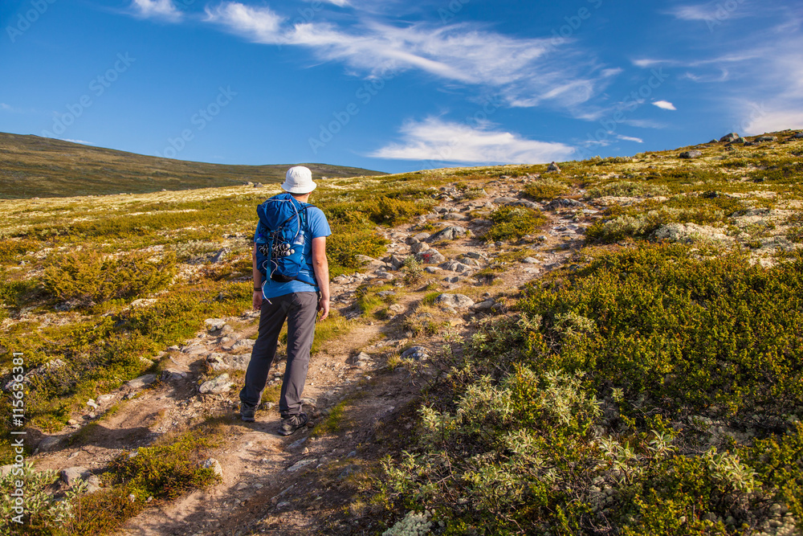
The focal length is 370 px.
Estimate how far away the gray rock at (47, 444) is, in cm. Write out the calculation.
Endpoints: (37, 444), (60, 442)
True size ≈ 35.2 cm
Size in pixels = √((60 − 37)² + (444 − 442)²) = 23 px
Depth = focal length × true size / size in pixels = 370 × 35.2 / 23 = 566.3 cm
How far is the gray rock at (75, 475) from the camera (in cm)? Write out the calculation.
Endpoints: (63, 481), (89, 469)
True size ≈ 36.6 cm
Size in pixels = √((89 − 63)² + (481 − 469)²) = 29 px
Depth = focal length × true size / size in pixels = 370 × 36.6 / 29 = 467.0 cm
